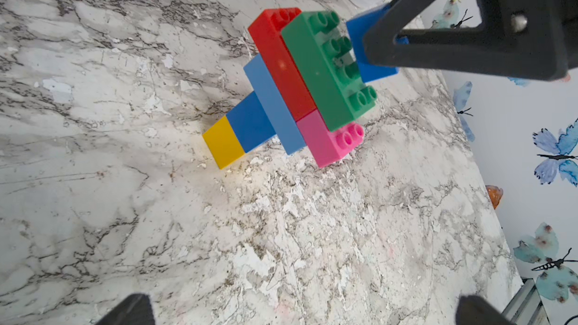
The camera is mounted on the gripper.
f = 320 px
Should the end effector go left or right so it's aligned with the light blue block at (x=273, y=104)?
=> left
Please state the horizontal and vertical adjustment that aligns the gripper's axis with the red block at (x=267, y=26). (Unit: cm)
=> left 1.8, then up 5.8
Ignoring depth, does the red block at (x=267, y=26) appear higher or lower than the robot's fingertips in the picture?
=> higher
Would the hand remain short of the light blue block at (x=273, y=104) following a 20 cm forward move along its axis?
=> no
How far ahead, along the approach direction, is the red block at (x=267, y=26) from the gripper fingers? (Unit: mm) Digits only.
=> 111
